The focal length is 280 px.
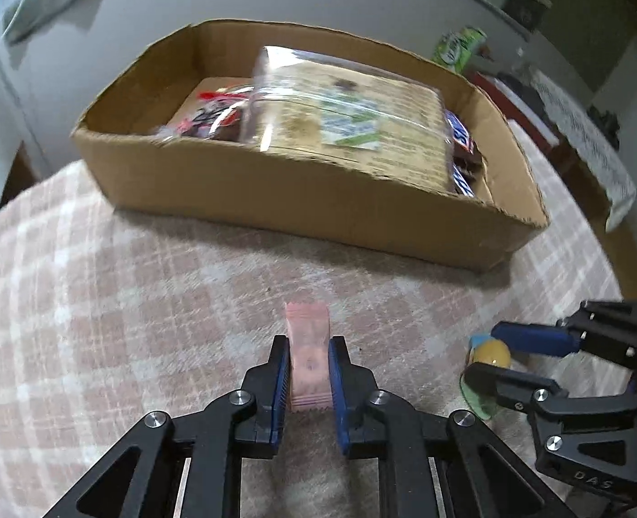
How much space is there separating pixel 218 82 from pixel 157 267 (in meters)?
0.176

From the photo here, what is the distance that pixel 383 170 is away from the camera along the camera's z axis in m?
0.123

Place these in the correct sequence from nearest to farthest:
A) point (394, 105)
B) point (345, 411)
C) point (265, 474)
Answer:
1. point (345, 411)
2. point (265, 474)
3. point (394, 105)

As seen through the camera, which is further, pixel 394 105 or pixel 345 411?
pixel 394 105

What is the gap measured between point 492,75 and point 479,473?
101.8 centimetres

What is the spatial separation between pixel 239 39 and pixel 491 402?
0.318 m

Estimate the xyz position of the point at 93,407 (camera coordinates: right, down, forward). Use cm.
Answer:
(-11.0, 7.1, 8.8)

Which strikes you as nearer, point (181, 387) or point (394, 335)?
point (181, 387)

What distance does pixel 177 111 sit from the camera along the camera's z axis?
0.177m

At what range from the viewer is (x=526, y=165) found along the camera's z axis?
0.139 meters

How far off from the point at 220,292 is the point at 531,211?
0.180 meters

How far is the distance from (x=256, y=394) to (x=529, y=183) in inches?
7.35

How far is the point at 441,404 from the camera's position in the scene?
4.92 inches

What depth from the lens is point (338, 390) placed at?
0.086 metres

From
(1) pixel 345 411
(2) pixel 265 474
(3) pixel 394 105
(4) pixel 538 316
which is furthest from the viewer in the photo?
(4) pixel 538 316

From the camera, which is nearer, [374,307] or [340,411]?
[340,411]

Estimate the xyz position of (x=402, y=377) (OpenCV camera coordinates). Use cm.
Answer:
(4.3, 6.0, 12.9)

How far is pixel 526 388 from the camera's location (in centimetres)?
9.5

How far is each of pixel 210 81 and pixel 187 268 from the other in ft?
0.590

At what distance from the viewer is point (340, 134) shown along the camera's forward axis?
0.400 feet

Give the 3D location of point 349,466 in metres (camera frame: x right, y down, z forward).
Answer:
(0.015, 0.096, 0.104)

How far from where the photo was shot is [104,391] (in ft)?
0.309

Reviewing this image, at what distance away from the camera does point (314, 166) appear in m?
0.095
